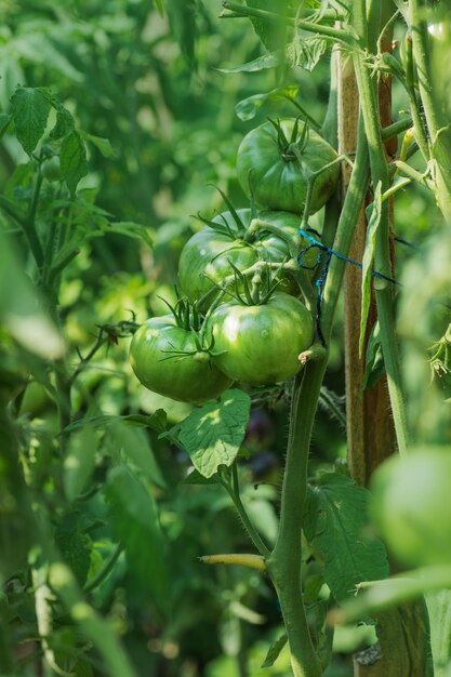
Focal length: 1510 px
**Need the tomato cluster's length. Answer in millimetres.**
Along its longest axis, the tomato cluster measures 197 millimetres.

**How long is the green tomato near (237, 252), measured along its longest visible side? Answer in millimetres.**
The maximum extent of the green tomato near (237, 252) is roughly 87 millimetres.

**How long is the green leaf near (368, 262), as best you can tell? Answer in millimetres.**
Tip to tip, the green leaf near (368, 262) measures about 108 millimetres.

**would the unripe tomato near (262, 339) be more than 30 millimetres across
(Y/N)**
Y

